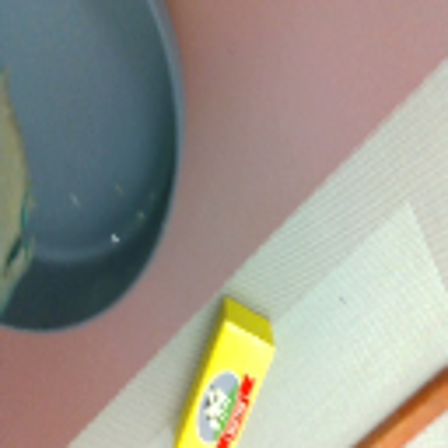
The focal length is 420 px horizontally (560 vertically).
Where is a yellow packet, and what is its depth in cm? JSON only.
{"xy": [239, 358], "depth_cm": 24.6}
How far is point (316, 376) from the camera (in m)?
0.276
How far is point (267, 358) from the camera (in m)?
0.246
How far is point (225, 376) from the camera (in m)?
0.249
